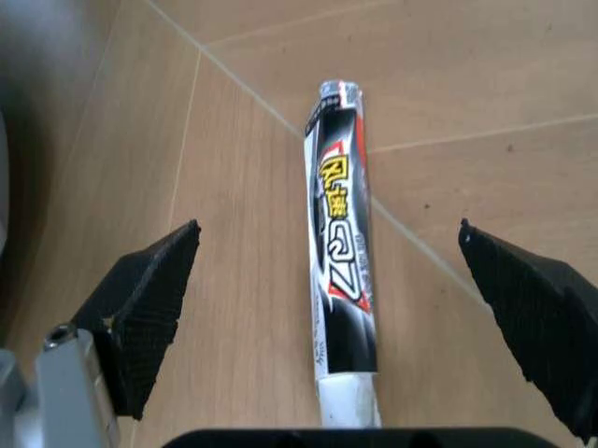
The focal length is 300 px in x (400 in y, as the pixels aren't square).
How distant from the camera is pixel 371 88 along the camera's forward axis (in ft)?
0.89

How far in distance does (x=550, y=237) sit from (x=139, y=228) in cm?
31.9

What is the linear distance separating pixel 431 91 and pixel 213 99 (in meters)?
0.21

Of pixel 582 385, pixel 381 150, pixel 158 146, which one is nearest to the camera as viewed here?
pixel 582 385

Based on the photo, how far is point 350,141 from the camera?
23.1cm

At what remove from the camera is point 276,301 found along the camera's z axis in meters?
0.22

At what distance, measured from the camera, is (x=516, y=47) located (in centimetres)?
25.5

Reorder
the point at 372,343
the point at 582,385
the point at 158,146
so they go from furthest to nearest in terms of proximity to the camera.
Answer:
the point at 158,146 > the point at 372,343 > the point at 582,385

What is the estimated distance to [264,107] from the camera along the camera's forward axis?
0.29 m

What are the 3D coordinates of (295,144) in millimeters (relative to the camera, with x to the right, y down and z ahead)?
(-3, -55, 267)

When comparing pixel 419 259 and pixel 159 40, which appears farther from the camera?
pixel 159 40

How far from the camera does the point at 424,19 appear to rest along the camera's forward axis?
288 mm

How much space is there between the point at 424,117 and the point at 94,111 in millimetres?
355

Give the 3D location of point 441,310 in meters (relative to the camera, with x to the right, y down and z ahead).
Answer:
(0.093, 0.041, 0.196)

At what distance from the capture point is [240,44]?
1.086 feet

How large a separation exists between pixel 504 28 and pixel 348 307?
0.24m

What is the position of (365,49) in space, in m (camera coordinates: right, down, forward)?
(0.064, -0.128, 0.290)

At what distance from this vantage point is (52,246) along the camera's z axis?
28.7 cm

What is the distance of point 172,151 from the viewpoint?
0.30 metres

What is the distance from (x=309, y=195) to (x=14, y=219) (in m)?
0.32

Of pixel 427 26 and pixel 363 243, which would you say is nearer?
pixel 363 243

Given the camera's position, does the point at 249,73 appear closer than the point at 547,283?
No

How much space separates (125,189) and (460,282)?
296mm
